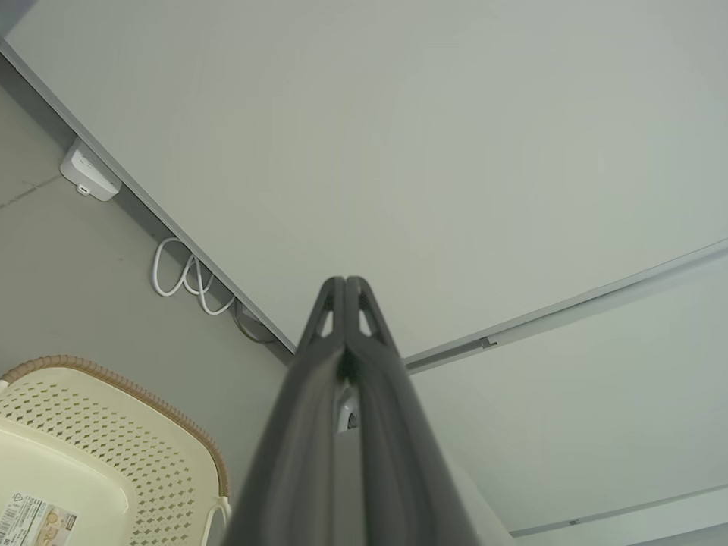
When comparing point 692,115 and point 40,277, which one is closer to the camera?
point 40,277

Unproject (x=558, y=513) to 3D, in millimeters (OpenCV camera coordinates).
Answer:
(761, 941, 1459)

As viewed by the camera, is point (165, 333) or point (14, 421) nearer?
point (14, 421)

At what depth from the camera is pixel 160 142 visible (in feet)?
1.952

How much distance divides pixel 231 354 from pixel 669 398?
3.809ft

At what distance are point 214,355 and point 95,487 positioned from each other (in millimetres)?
316

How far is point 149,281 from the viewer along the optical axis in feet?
2.232

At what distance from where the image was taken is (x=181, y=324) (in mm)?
711

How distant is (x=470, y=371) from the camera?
95.7 cm

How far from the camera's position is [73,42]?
19.79 inches

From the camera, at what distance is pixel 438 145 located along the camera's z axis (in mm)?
606

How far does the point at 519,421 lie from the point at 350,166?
89.5 cm

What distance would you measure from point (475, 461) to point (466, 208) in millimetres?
927

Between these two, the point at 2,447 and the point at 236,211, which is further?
the point at 236,211

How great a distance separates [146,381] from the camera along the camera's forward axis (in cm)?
59.4

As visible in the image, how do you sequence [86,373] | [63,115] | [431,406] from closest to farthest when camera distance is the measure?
[86,373], [63,115], [431,406]

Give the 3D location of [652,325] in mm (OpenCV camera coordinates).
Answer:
(665, 122, 856)

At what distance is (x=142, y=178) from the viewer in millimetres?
632

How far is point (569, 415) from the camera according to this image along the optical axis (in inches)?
41.91

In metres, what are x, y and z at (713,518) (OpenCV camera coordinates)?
(1.199, 0.842, 1.236)

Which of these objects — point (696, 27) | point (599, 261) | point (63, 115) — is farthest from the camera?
point (599, 261)

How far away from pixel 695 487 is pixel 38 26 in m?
2.213

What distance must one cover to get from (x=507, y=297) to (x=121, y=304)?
0.744m
